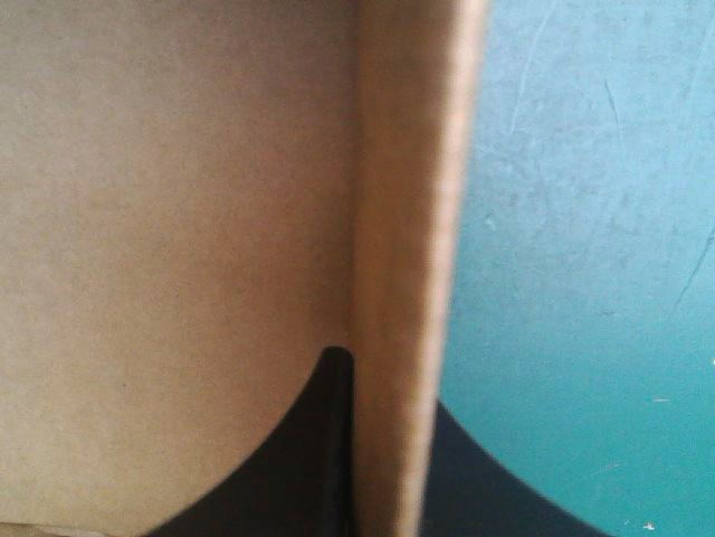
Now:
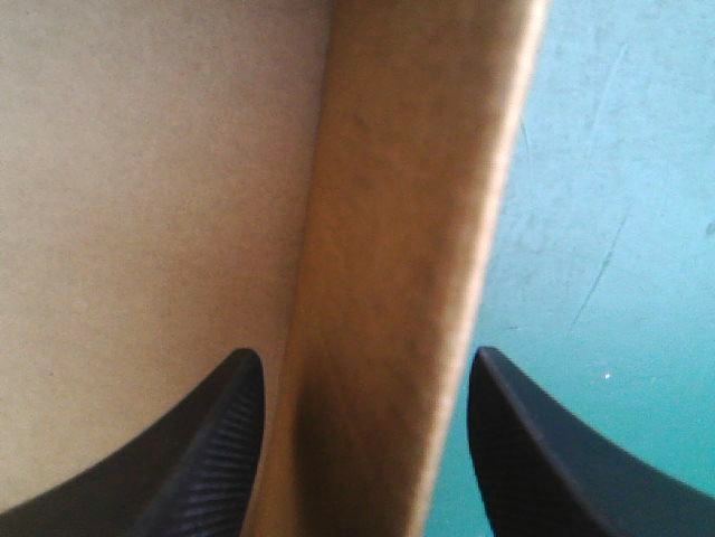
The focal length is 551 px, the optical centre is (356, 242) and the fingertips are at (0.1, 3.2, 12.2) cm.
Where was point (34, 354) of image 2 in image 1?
[106, 366]
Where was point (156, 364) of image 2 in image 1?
[221, 371]
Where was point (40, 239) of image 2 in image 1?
[101, 257]
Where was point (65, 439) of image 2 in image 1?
[143, 445]
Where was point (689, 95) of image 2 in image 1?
out of view
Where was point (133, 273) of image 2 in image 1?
[189, 284]
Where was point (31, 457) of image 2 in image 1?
[115, 463]
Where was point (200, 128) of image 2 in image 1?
[238, 133]
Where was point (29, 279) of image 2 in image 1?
[94, 295]
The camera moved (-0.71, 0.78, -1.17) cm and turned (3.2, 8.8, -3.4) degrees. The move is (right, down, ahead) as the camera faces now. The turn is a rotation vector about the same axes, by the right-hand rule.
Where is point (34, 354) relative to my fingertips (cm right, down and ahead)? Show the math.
In image 1: (106, 366)
Lens distortion: small
Without the rotation = (106, 366) rotated by (-3.2, -8.8, 3.4) degrees = (-18, 392)
Parallax in x = -18 − 34 = -52 px
Pixels from centre = -18 − 356 = -374 px
Depth = (focal length × move right − pixels from centre × move ahead) / parallax = (551 × (-0.71) − (-374) × (-1.17)) / (-52) = (-391.21 − 437.58) / (-52) = -828.79 / (-52) = 15.9 cm
Right of the camera = (x − centre x) × depth / focal length = (34 − 356) × 15.9 / 551 = -9.3 cm
Down from the camera = (y − centre y) × depth / focal length = (354 − 242) × 15.9 / 551 = 3.2 cm
From the fingertips = (right, down, depth) − fingertips = (-9.3, 3.2, 15.9) − (0.1, 3.2, 12.2) = (-9.4, 0.0, 3.7) cm
Between the fingers? no
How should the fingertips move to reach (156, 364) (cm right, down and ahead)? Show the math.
In image 1: (221, 371)
Lens distortion: small
Without the rotation = (221, 371) rotated by (-3.2, -8.8, 3.4) degrees = (115, 400)
Parallax in x = 115 − 156 = -41 px
Pixels from centre = 115 − 356 = -241 px
Depth = (focal length × move right − pixels from centre × move ahead) / parallax = (551 × (-0.71) − (-241) × (-1.17)) / (-41) = (-391.21 − 281.97) / (-41) = -673.18 / (-41) = 16.4 cm
Right of the camera = (x − centre x) × depth / focal length = (156 − 356) × 16.4 / 551 = -6.0 cm
Down from the camera = (y − centre y) × depth / focal length = (364 − 242) × 16.4 / 551 = 3.6 cm
From the fingertips = (right, down, depth) − fingertips = (-6.0, 3.6, 16.4) − (0.1, 3.2, 12.2) = (-6.1, 0.4, 4.2) cm
Between the fingers? no
